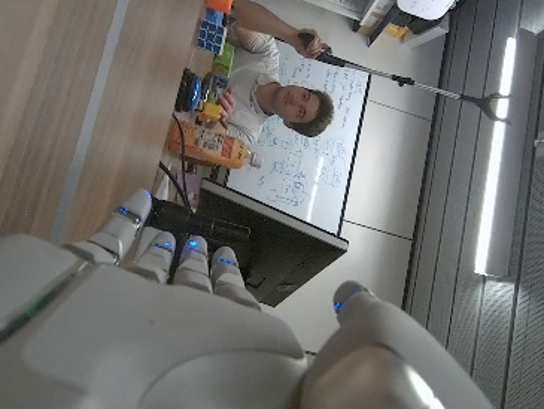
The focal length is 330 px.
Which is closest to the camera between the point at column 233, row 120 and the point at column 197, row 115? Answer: the point at column 197, row 115
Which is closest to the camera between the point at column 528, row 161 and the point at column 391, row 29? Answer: the point at column 528, row 161
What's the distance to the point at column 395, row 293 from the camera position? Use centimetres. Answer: approx. 242 centimeters
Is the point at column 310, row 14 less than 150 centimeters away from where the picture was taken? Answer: nope
